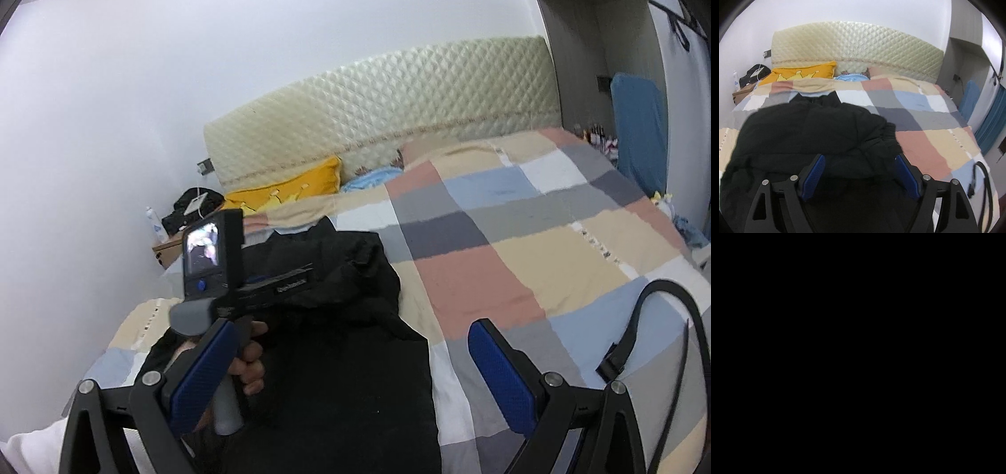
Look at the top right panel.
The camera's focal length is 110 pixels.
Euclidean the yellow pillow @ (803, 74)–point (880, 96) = 52.9 cm.
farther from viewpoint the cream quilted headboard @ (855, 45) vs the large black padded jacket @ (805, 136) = The cream quilted headboard.
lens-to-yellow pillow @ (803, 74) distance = 61.7 cm.
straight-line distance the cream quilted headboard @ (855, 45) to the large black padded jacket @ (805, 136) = 88.8 cm.
